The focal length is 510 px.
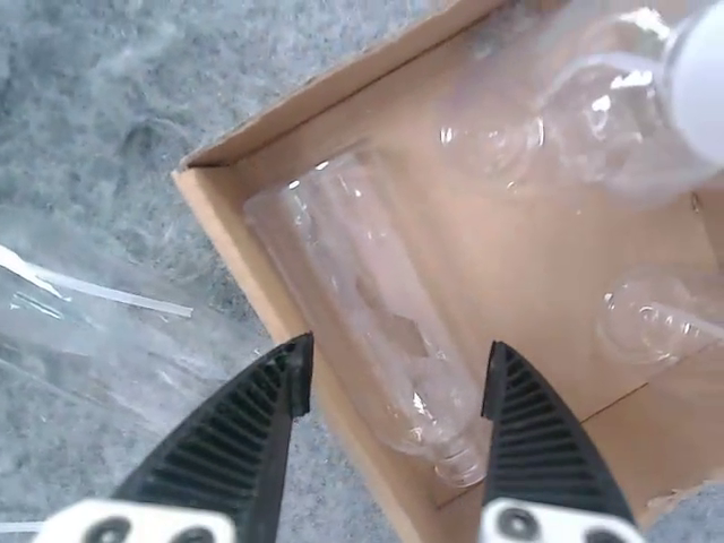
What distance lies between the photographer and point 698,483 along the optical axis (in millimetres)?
159

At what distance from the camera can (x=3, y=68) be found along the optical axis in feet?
0.54

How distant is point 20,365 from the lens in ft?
0.57

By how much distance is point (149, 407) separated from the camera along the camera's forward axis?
182 millimetres

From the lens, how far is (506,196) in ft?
0.63

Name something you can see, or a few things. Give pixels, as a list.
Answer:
- clear bottle [362, 307]
- box [216, 192]

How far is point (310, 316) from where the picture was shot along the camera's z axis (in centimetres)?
18.7

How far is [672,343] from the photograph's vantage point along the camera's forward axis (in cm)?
20.6

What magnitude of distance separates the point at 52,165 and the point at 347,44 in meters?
0.11

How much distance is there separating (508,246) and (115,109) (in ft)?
0.48

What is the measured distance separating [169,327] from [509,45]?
15.8 cm

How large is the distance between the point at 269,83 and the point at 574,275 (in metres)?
0.14

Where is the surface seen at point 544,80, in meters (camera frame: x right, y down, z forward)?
(0.063, -0.070, 0.187)

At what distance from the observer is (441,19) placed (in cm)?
14.9

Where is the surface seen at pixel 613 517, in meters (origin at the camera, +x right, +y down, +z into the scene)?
(0.037, 0.037, 0.078)
